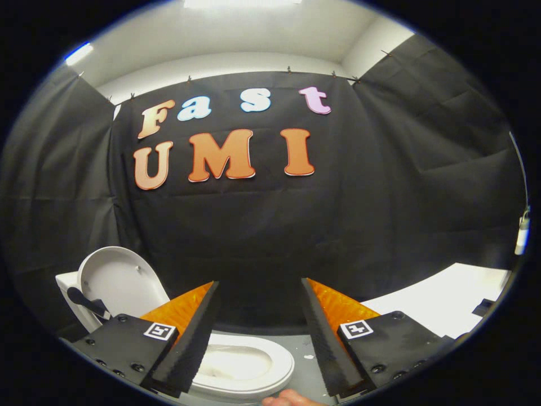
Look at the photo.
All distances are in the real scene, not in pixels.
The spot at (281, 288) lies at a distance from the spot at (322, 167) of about 88.4 cm.
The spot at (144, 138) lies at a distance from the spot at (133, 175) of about 34.3 cm.
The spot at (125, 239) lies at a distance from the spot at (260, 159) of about 118.6 cm.
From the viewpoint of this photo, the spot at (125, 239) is 103.7 cm away.
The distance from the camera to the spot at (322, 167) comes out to 108.8 cm.
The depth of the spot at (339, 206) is 106.2 cm.
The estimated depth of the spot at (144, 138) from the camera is 112.1 cm.
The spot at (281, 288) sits 101.6 cm from the camera.
